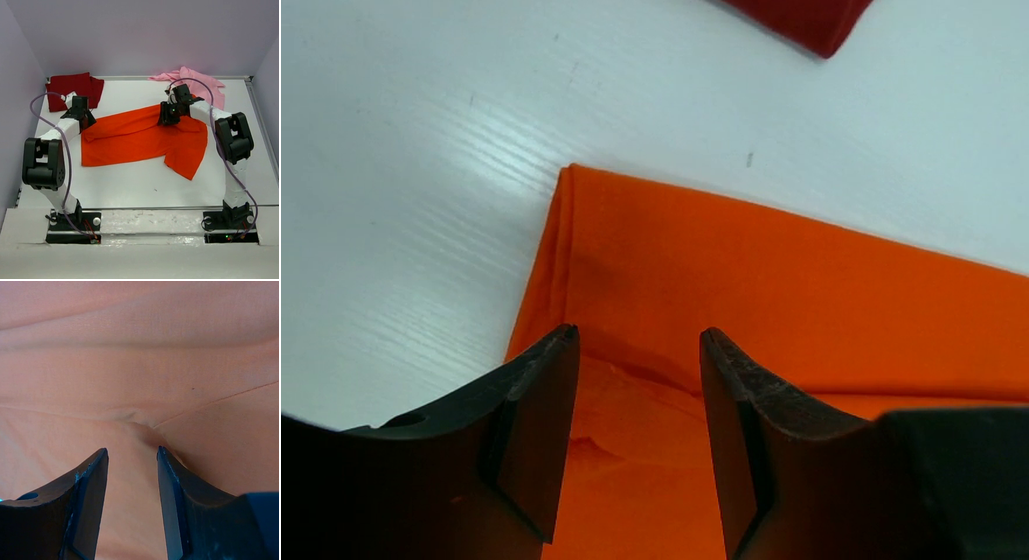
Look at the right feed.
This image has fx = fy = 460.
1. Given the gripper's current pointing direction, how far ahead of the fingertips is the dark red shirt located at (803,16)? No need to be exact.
Approx. 12 cm.
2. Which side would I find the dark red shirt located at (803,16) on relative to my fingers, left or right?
Right.
